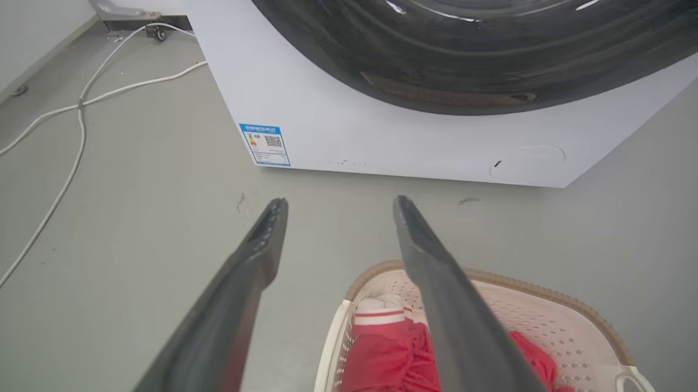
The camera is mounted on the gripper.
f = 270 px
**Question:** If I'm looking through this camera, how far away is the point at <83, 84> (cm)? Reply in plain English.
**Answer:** The distance between the lens and the point at <83, 84> is 82.2 cm.

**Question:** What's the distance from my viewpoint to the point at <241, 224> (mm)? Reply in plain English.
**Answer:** The z-distance from the camera to the point at <241, 224> is 533 mm.

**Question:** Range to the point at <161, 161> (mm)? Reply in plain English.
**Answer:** From the lens, the point at <161, 161> is about 629 mm away.

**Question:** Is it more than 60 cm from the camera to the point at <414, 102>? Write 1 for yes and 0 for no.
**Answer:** 0

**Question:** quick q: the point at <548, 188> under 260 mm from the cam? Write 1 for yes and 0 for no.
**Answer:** 0

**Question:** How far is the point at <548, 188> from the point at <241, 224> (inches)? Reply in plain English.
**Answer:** The point at <241, 224> lies at a distance from the point at <548, 188> of about 25.5 in.

